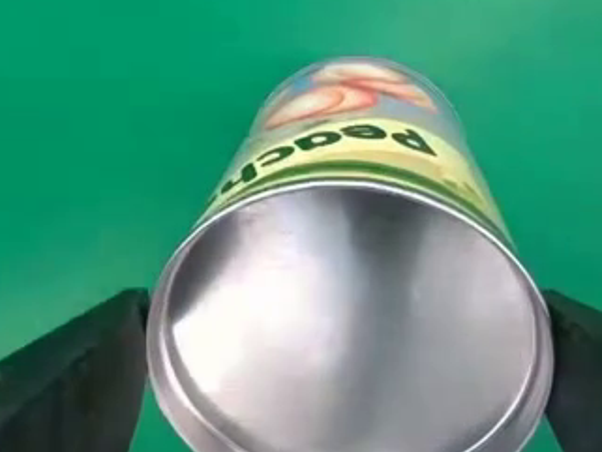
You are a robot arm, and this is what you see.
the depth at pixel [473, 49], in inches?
8.9 inches
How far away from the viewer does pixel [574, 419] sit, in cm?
9.2 centimeters
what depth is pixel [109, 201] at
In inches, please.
9.1 inches
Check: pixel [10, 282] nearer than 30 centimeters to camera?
Yes
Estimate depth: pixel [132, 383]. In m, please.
0.094 meters
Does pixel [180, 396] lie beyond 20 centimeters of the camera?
No
